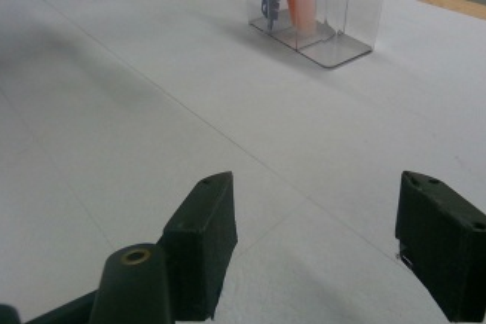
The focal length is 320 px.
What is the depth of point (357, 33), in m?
0.268
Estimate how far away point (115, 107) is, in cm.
24.2
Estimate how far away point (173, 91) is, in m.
0.254
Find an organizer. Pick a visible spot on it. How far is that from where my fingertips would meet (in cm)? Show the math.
Where the fingertips would meet: at (313, 202), depth ≈ 11.2 cm
Organizer: at (326, 27), depth ≈ 24.7 cm
Forward = object depth − fingertip depth = 24.7 − 11.2 = 13.5 cm
Right of the fingertips ≈ 2.1 cm
Down from the fingertips ≈ -12.5 cm
Total distance = √(forward² + right² + down²) = √(13.5² + 2.1² + (-12.5)²) = 18.5 cm
